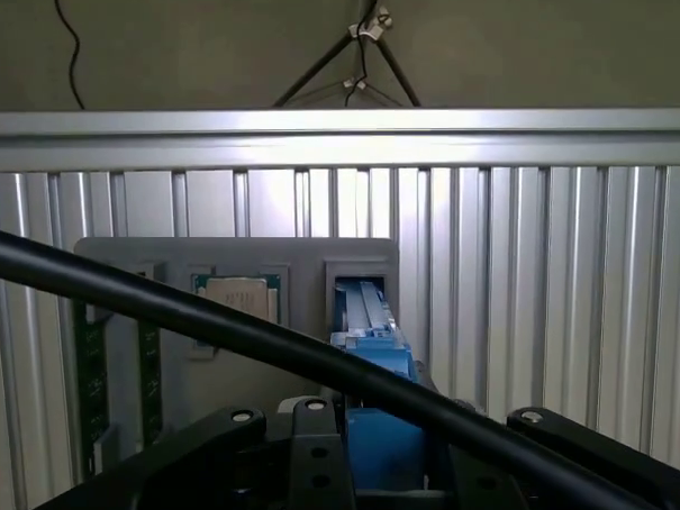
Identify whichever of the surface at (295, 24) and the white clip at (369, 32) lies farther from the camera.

The surface at (295, 24)

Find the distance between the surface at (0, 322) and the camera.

About 286 millimetres

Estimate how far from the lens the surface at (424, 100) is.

About 1104 millimetres

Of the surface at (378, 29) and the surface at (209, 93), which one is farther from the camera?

The surface at (209, 93)

